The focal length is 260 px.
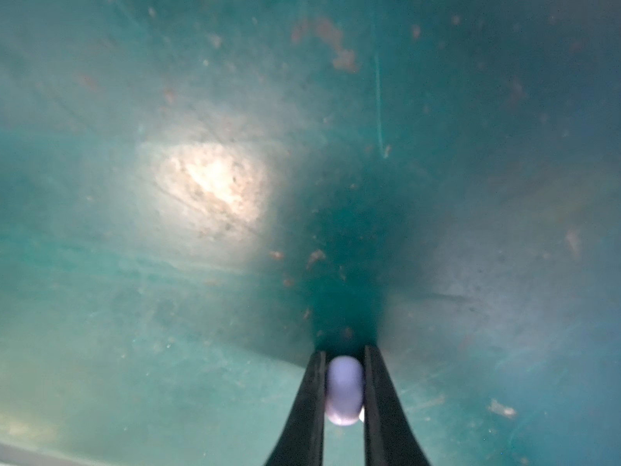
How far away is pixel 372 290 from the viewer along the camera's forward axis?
0.275 feet

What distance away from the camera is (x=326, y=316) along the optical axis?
0.09 meters

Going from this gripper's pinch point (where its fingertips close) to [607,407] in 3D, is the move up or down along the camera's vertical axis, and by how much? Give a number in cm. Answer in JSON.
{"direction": "down", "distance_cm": 2.6}

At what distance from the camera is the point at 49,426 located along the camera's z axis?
125 mm

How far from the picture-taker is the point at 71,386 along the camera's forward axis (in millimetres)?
113

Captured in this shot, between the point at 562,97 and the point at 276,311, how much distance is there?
96mm

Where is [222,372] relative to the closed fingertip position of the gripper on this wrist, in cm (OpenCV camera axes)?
(-4.0, 0.5, 0.7)

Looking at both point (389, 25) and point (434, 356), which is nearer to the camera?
point (389, 25)

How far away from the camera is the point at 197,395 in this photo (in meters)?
0.11

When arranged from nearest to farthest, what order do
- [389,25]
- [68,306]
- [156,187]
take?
[389,25] → [156,187] → [68,306]

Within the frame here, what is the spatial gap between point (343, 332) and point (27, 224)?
0.319ft

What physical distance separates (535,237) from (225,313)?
0.10 meters

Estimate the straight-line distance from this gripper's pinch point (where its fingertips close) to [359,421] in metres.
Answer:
0.04

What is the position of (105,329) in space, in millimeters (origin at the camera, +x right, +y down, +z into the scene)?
(-68, 30, 98)

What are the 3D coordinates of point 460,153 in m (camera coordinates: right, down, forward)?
(0.039, -0.019, 0.063)

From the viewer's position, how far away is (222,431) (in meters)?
0.12

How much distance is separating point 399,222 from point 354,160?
21 millimetres

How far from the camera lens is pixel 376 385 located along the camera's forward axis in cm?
7.5

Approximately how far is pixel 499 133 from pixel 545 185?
2.1cm

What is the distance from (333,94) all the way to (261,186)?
29mm

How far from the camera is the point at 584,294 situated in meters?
0.08

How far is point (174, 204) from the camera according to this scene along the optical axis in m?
0.07

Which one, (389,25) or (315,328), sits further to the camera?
(315,328)

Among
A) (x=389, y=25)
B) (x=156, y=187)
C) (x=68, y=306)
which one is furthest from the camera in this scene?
(x=68, y=306)

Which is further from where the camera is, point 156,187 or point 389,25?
point 156,187

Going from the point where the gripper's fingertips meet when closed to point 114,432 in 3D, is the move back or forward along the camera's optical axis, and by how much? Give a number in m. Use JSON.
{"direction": "forward", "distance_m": 0.028}

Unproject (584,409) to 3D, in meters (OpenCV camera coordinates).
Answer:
(0.116, 0.070, 0.105)
